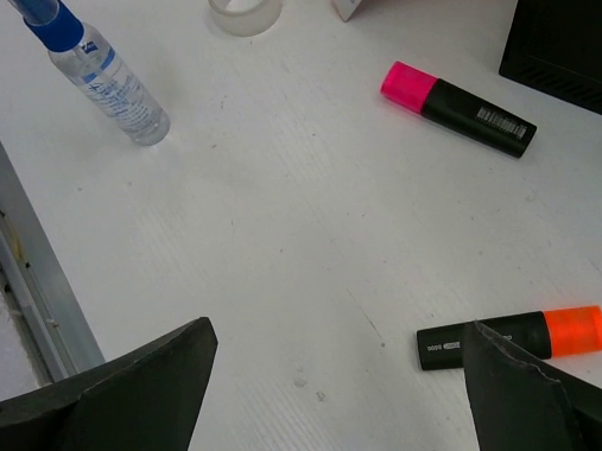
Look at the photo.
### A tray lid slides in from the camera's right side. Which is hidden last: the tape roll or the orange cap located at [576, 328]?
the tape roll

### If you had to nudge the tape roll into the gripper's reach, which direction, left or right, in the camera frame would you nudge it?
right

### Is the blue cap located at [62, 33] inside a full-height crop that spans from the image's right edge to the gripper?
no

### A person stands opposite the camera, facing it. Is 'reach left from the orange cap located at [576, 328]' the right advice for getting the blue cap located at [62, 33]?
no

